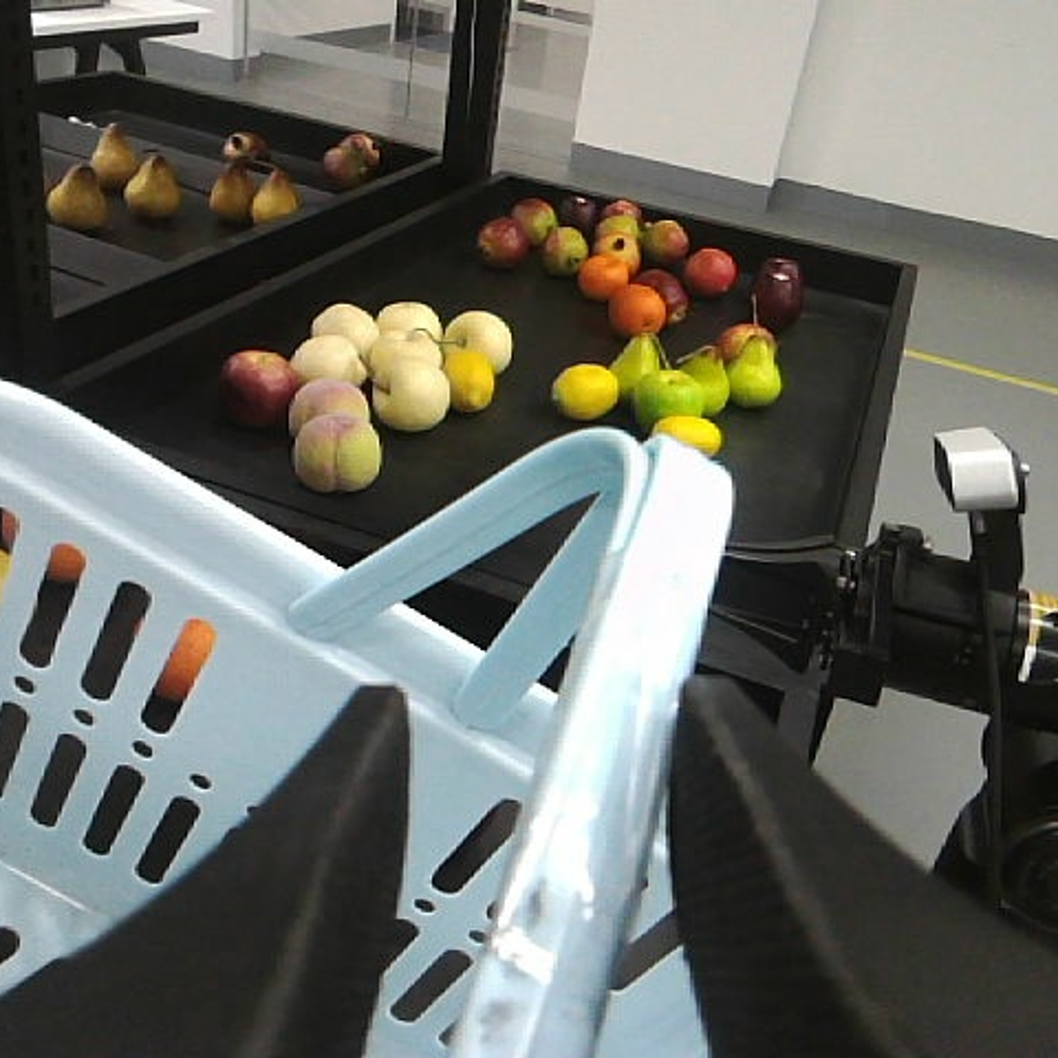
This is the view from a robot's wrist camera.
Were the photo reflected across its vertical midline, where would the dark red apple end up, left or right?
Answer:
right
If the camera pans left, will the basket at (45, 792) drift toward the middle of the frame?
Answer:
yes
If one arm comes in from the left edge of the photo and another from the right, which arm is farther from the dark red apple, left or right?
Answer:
right
